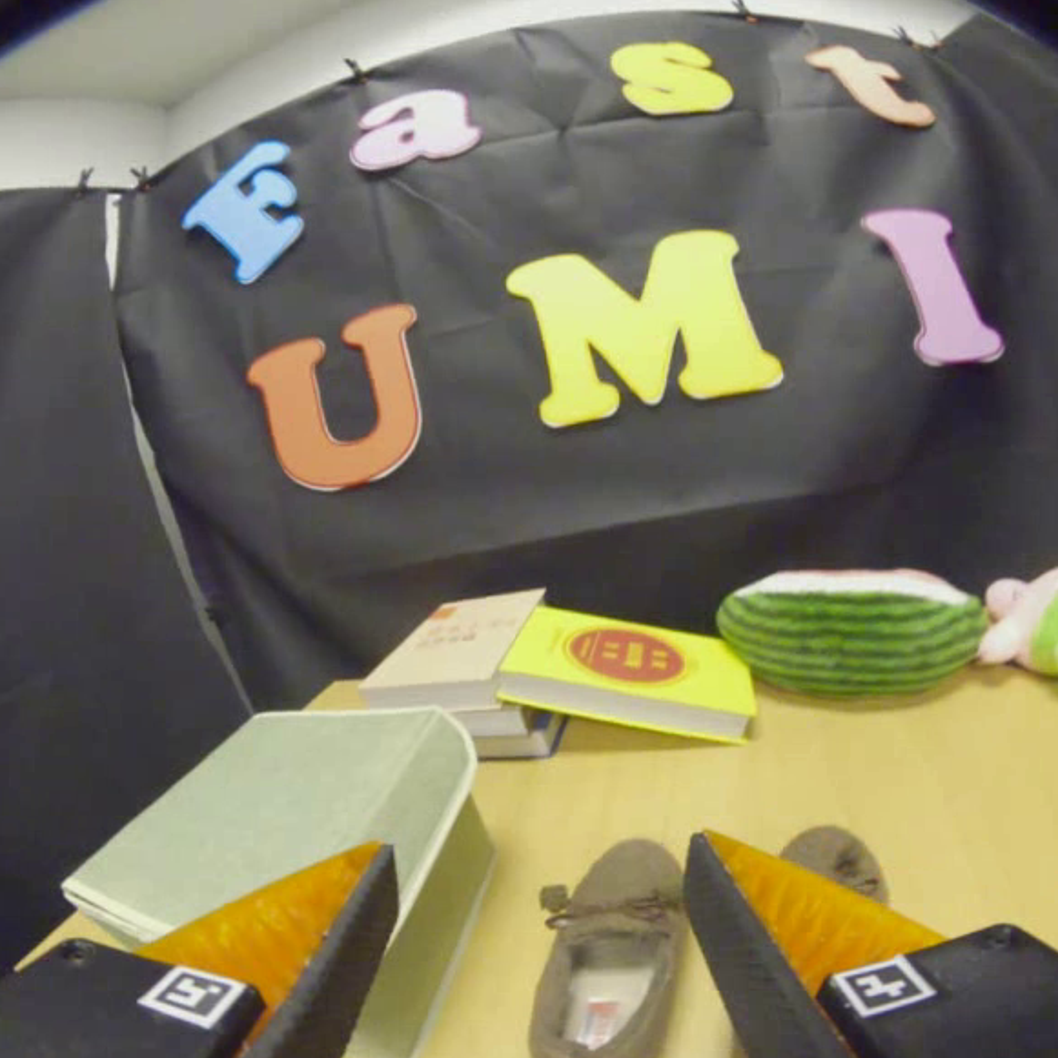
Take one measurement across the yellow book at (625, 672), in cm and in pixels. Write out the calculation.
Actual size ≈ 26.2 cm
Opposite edges: (508, 650), (753, 697)
Size in pixels = √((753 − 508)² + (697 − 650)²) = 249 px
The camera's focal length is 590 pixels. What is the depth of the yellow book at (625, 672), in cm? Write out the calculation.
Distance from the camera = focal length × actual size ÷ size in pixels = 590 × 26.2 ÷ 249 = 62.1 cm
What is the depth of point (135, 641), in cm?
91.7
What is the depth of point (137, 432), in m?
1.022
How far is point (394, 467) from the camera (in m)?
0.919
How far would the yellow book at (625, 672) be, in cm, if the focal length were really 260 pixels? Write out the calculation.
Distance from the camera = focal length × actual size ÷ size in pixels = 260 × 26.2 ÷ 249 = 27.4 cm
